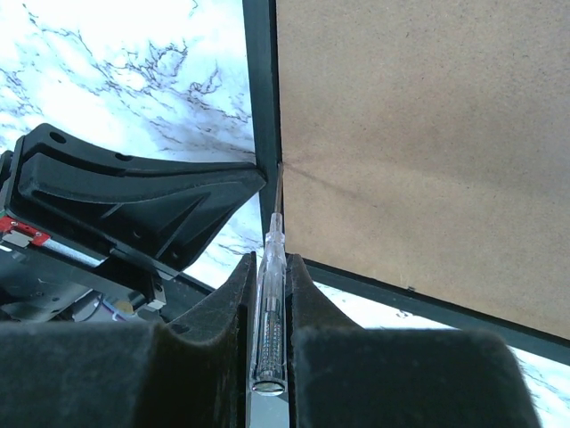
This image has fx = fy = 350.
hey which is further back, point x=113, y=314 or point x=552, y=282
point x=113, y=314
How far does the camera sit from point x=218, y=214 in inches? Just the number.
9
Work out how far point x=92, y=407 is from the camera's viewpoint. [inches] Just the number.
1
point x=549, y=244 vs point x=63, y=111, which is further away
point x=63, y=111
Between point x=552, y=282 and point x=63, y=111, how far is it in inches? Just the number.
15
